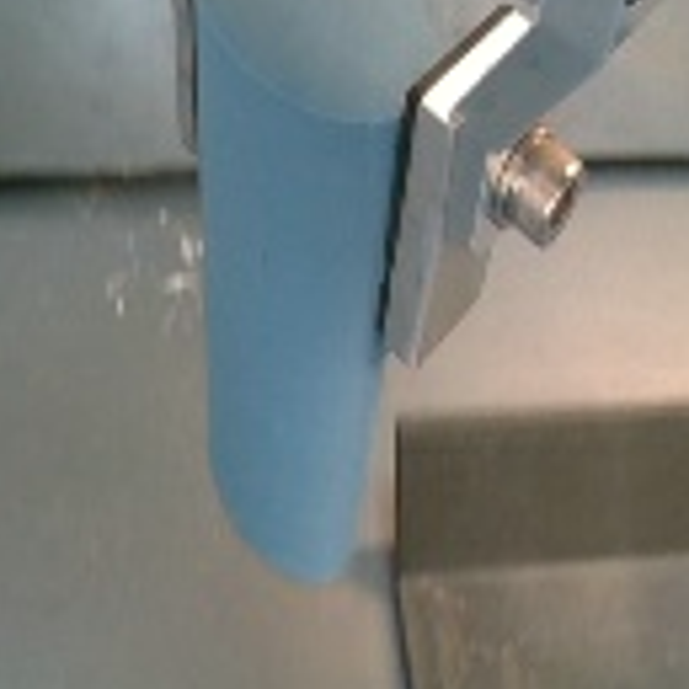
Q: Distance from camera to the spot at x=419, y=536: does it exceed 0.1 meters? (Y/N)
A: Y
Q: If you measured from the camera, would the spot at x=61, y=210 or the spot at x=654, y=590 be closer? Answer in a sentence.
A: The spot at x=654, y=590 is closer.
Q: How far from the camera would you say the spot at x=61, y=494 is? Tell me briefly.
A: Somewhere near 0.290 meters.
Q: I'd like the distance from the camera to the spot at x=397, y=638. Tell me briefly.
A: Approximately 0.280 meters.
